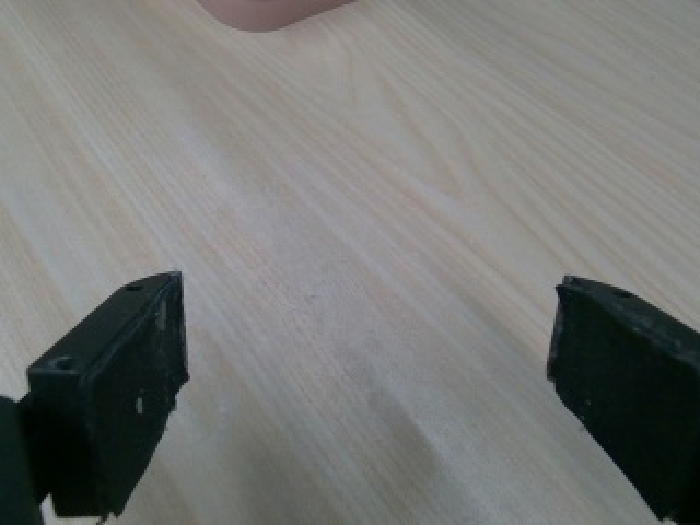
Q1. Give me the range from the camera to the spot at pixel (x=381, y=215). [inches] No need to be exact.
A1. Roughly 7 in

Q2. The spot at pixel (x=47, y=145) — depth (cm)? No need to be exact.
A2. Roughly 15 cm

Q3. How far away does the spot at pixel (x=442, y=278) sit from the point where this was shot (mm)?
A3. Roughly 161 mm

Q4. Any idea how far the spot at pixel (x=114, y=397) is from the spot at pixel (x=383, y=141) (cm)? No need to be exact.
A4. Roughly 14 cm

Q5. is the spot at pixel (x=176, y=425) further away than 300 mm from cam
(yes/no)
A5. No

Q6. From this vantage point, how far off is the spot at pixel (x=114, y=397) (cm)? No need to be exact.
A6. Roughly 7 cm

